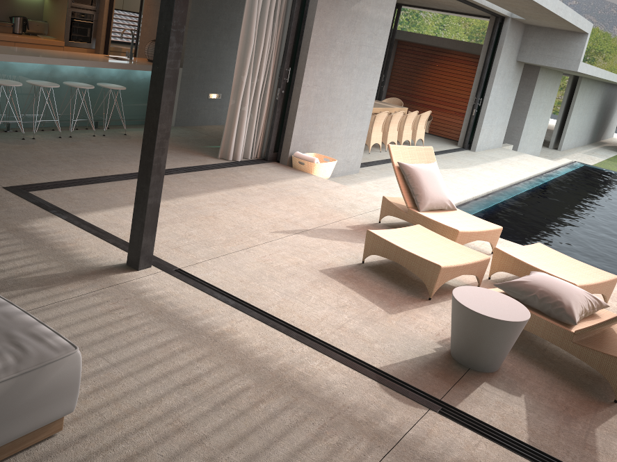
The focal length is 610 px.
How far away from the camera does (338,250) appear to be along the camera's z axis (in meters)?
5.44

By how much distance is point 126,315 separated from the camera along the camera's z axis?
142 inches

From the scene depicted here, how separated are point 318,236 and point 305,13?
3.51 meters

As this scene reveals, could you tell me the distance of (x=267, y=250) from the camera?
16.7 ft

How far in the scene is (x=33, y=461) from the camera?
7.92ft

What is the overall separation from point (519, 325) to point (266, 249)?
2150 mm

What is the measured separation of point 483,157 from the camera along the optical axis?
47.7 feet

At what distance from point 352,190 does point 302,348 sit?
4194mm

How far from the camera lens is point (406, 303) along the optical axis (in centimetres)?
464

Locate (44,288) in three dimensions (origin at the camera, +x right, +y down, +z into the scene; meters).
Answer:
(-1.59, 0.35, 3.70)

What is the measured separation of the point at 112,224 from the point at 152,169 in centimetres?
119

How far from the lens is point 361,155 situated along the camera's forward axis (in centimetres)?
1003

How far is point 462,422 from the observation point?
3268 millimetres

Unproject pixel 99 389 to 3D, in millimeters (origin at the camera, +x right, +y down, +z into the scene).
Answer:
(-976, 736, 2908)

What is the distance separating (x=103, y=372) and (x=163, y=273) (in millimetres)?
1262

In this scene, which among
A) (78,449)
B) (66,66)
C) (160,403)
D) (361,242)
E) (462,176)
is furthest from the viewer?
(462,176)

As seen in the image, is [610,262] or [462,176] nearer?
[610,262]

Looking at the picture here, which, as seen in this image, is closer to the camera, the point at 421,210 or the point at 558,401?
the point at 558,401

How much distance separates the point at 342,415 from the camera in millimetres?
3109

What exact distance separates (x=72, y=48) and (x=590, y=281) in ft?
27.2

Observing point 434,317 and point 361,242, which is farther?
point 361,242

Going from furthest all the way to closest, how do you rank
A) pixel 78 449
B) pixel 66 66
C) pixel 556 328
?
pixel 66 66 → pixel 556 328 → pixel 78 449

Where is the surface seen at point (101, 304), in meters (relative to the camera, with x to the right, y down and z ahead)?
(-1.23, 0.44, 3.66)
